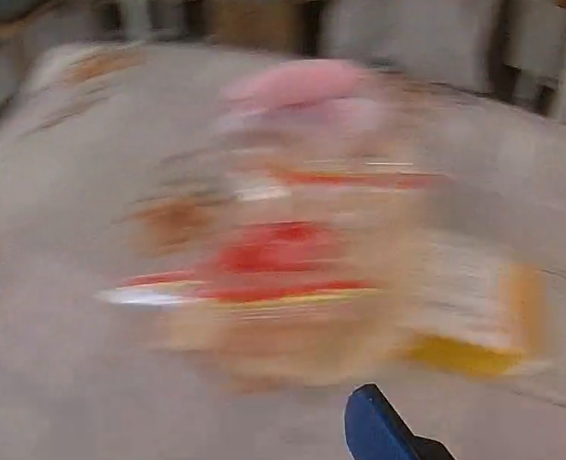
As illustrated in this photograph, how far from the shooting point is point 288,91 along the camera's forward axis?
339 mm

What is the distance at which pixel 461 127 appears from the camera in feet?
1.358

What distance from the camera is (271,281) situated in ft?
0.760

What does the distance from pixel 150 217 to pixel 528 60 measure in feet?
5.260

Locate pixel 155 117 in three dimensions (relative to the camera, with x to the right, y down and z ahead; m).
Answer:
(-0.112, -0.105, 0.406)

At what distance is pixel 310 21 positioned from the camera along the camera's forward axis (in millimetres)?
1291

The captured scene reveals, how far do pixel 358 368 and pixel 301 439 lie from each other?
49 millimetres

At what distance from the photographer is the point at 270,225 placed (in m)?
0.251

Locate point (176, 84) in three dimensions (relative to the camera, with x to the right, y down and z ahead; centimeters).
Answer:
(-10.2, -14.9, 44.9)

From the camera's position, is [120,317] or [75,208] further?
[75,208]

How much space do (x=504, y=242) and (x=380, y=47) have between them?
4.031ft

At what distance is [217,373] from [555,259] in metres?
0.260

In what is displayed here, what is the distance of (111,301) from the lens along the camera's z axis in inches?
10.42

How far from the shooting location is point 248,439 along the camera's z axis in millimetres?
214

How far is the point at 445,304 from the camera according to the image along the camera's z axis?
236 mm

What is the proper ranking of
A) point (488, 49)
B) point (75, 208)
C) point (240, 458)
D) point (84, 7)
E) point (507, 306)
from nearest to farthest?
point (240, 458)
point (507, 306)
point (75, 208)
point (84, 7)
point (488, 49)

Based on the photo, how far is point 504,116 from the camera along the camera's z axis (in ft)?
1.435

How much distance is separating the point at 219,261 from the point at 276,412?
0.275 feet

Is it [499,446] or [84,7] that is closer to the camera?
[499,446]

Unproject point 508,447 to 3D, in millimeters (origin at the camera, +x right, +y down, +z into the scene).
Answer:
(131, 111, 214)

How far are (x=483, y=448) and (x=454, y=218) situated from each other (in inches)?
6.55

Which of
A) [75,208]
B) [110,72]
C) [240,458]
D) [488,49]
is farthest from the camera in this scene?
[488,49]

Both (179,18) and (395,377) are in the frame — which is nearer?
(395,377)
